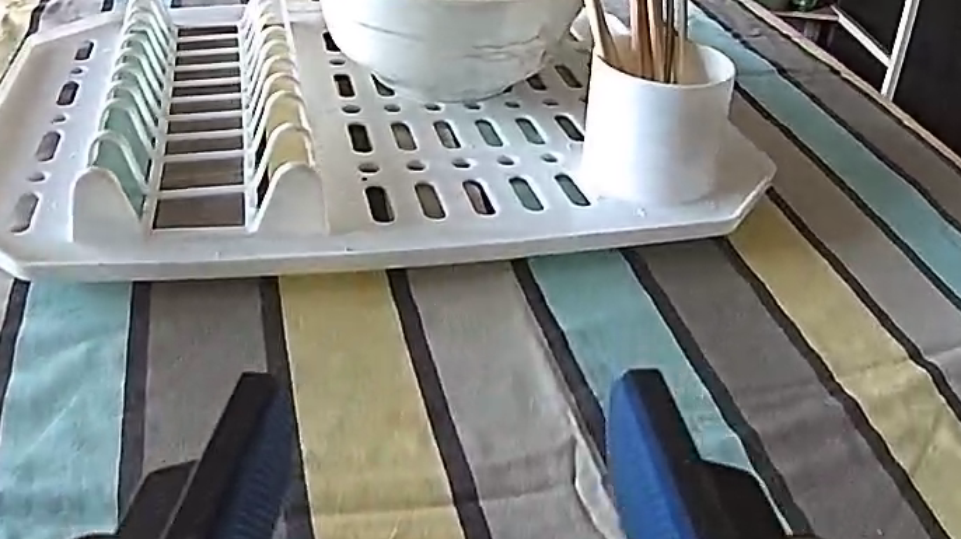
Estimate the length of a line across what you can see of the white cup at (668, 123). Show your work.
Actual size ~ 6.5 cm
Edge pixels: (586, 112), (726, 131)
Apparent size = sqrt((726 - 586)**2 + (131 - 112)**2) = 141 px
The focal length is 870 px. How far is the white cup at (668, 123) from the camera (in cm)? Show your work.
Depth = focal length * actual size / apparent size = 870 * 6.5 / 141 = 40.1 cm
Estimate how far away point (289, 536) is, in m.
0.234
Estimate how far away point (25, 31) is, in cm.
54.4
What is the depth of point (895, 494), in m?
0.256
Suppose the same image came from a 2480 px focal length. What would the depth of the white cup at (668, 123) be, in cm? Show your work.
Depth = focal length * actual size / apparent size = 2480 * 6.5 / 141 = 114.3 cm
